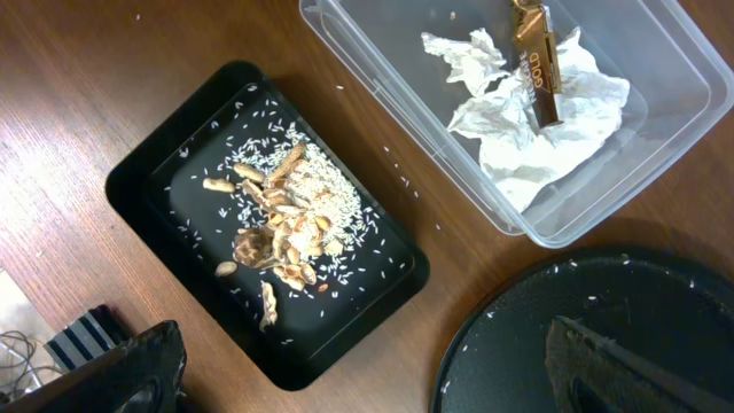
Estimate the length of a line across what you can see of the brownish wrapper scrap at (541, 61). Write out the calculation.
Physical size ≈ 3.0 cm
Edge pixels: (521, 65), (556, 59)
Size in pixels = √((556 - 521)² + (65 - 59)²) = 36 px
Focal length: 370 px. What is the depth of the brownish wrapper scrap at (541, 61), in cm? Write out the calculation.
Distance from the camera = focal length × physical size / size in pixels = 370 × 3.0 / 36 = 30.8 cm
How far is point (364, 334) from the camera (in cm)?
36.2
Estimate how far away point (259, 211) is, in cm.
36.5
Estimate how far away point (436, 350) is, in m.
0.39
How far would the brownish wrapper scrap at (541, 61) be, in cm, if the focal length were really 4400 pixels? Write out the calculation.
Distance from the camera = focal length × physical size / size in pixels = 4400 × 3.0 / 36 = 366.7 cm
